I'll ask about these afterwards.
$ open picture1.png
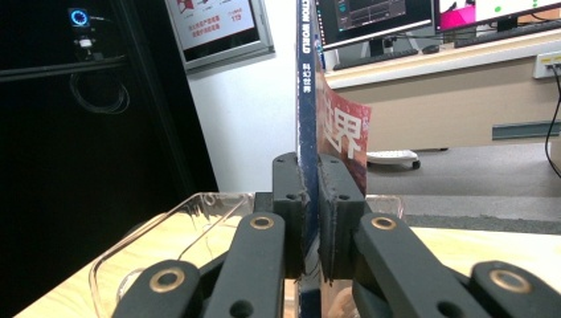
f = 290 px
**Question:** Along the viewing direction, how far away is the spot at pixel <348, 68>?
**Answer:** Around 1.58 m.

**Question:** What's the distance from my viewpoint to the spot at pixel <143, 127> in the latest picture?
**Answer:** About 1.61 m from the camera.

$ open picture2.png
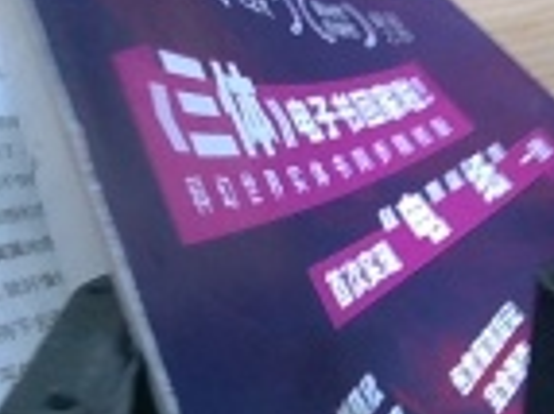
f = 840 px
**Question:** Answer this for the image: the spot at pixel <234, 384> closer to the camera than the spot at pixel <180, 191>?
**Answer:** Yes.

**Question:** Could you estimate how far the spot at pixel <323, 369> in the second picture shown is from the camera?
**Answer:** Close to 0.13 m.

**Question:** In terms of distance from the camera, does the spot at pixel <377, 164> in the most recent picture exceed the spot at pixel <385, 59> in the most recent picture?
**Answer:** No.

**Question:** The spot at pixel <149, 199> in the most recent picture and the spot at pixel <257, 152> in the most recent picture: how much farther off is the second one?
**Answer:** About 0.04 m.

